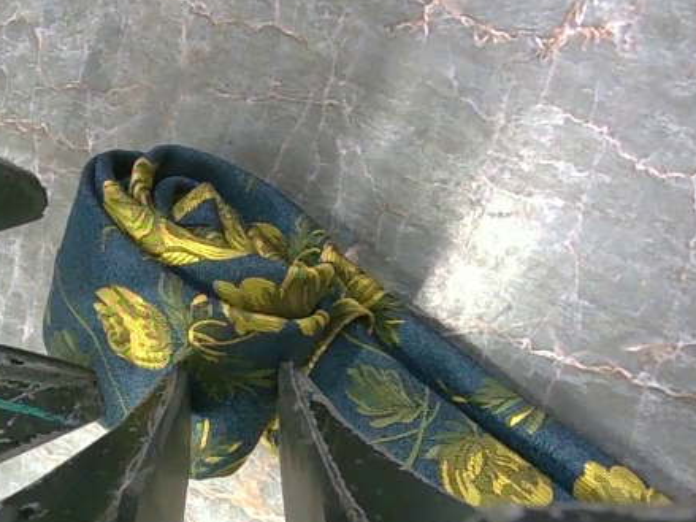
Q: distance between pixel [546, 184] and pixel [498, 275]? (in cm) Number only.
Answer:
2
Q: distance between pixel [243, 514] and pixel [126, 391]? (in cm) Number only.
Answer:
7
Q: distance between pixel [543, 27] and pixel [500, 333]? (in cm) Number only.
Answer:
7
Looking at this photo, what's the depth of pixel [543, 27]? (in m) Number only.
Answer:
0.16
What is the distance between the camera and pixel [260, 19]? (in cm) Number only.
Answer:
19
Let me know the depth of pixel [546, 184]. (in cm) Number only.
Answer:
16
